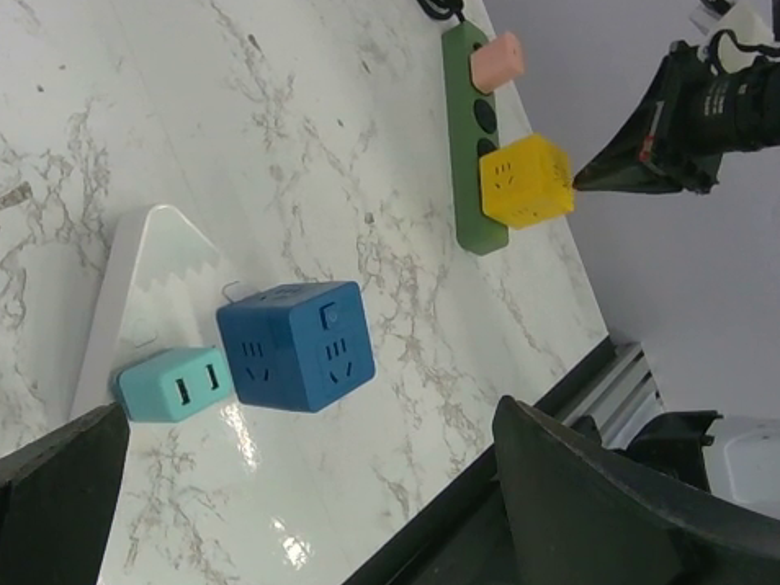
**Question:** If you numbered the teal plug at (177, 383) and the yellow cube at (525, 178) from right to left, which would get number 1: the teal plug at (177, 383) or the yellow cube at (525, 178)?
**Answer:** the yellow cube

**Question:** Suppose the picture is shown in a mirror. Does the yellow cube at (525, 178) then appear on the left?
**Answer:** yes

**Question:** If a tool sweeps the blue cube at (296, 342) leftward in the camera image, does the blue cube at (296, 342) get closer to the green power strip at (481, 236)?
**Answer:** no

